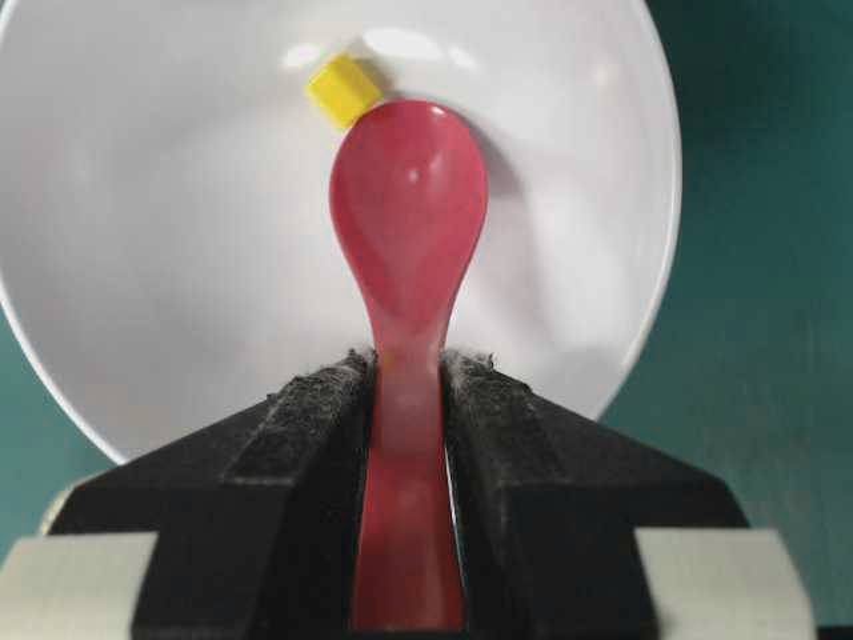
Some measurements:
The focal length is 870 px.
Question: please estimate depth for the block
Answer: Roughly 21.1 cm.

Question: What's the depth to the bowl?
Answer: Close to 22.3 cm.

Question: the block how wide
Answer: Somewhere near 1.4 cm.

